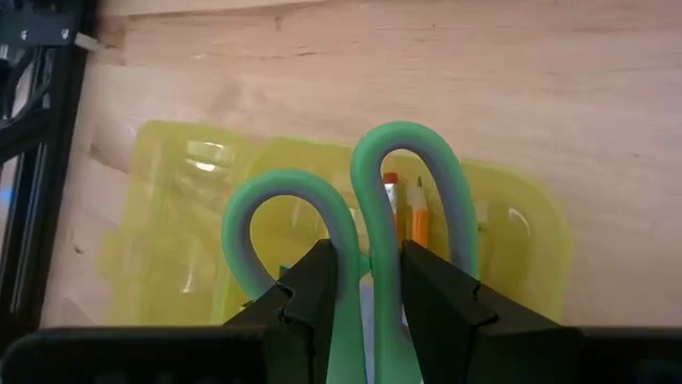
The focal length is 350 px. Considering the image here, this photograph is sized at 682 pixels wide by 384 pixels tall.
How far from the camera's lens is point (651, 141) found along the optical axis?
0.400ft

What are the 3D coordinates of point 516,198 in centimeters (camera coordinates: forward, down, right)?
(14.3, 0.2, 7.3)

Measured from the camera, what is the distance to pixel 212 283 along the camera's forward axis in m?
0.234

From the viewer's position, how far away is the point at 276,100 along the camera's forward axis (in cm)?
21.5

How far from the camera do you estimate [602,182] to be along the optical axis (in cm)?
12.8

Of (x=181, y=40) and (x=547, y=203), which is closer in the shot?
(x=547, y=203)

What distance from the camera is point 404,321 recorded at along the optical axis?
0.104 m

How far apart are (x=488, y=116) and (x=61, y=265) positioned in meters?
0.423

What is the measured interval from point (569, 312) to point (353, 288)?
0.090 meters

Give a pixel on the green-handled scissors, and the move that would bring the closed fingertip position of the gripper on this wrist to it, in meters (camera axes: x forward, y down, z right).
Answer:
(410, 182), offset (0.055, -0.024, 0.024)

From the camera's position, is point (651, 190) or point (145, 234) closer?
point (651, 190)

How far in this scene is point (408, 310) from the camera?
0.097m

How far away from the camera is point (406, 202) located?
163 millimetres

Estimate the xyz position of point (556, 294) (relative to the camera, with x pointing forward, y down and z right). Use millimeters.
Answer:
(133, 39, 85)

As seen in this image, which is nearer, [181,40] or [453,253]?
[453,253]

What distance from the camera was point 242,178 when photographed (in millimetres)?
223

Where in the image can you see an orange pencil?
[419,223]

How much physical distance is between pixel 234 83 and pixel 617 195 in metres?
0.218

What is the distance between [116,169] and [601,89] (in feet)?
1.150
